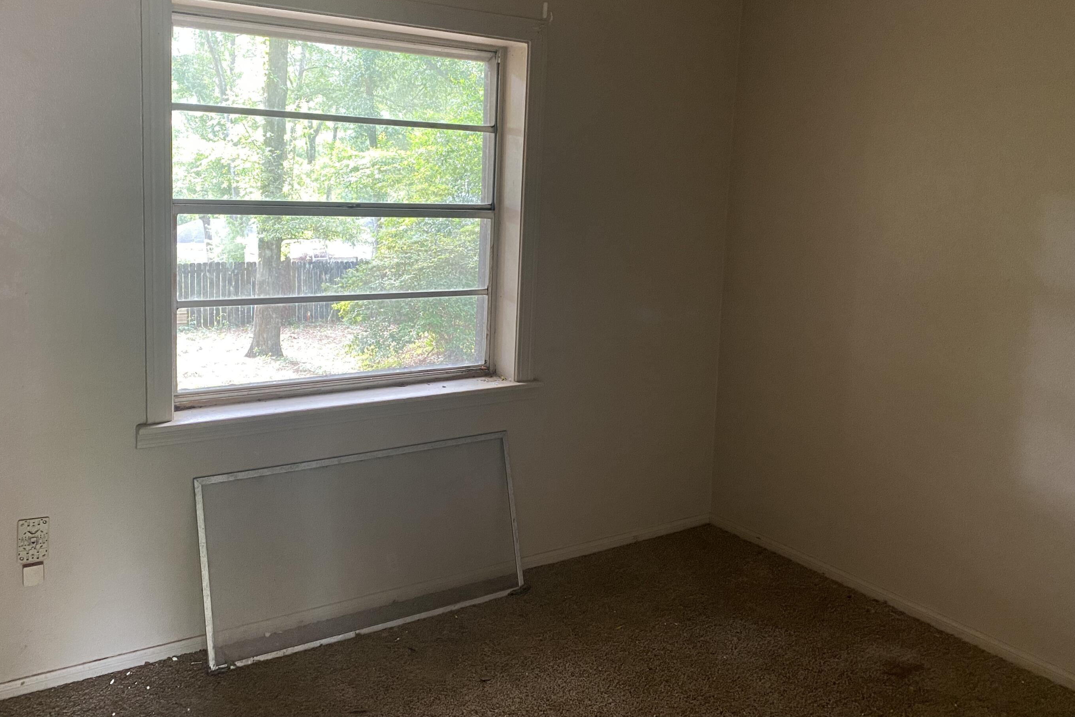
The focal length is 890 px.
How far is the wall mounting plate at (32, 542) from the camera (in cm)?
244.7
